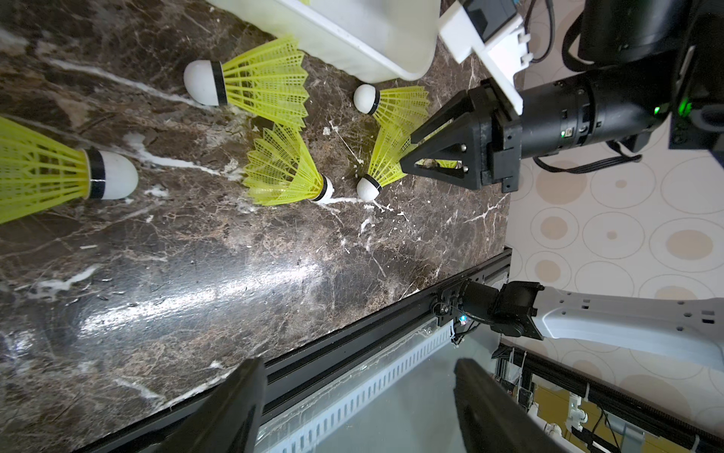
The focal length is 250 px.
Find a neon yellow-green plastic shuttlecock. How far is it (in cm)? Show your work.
Pixel: (396, 106)
Edge pixels: (356, 108), (427, 110)
Span in the image = sqrt((427 - 356)^2 + (110 - 108)^2) = 71 px
True span: about 7.9 cm
Distance from the camera = focal length * true span / span in the image = 250 * 7.9 / 71 = 27.8 cm
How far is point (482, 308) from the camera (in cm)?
48.5
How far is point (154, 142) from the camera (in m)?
0.17
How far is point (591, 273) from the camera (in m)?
0.63
